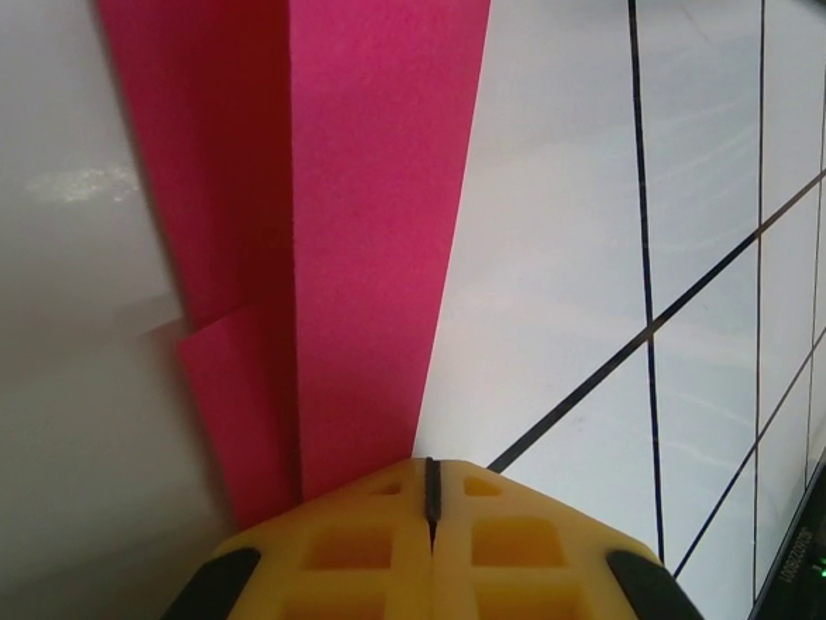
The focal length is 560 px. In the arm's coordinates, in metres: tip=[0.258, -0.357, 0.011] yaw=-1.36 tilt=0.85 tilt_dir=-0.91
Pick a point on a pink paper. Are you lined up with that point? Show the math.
Pink paper: pixel (388, 17)
Spot straight below the gripper: (414, 479)
Gap right in the picture ≈ -0.014 m
Gap up in the picture ≈ 0.070 m
Picture right, in the arm's axes = (cos(yaw), sin(yaw)) = (cos(-1.36), sin(-1.36)) = (0.209, -0.978)
Picture up, in the arm's axes = (-sin(yaw), cos(yaw)) = (0.978, 0.209)
Move = gap right × picture right + gap up × picture up = -0.014 × (0.209, -0.978) + 0.070 × (0.978, 0.209) = (0.066, 0.028) m
New position = tip + move = (0.258, -0.357) + (0.066, 0.028) = (0.324, -0.329) m
Distance to move = √(0.066² + 0.028²) = 0.072 m
Lined up (within 0.02 m)? 0.072 ≥ 0.02, so no
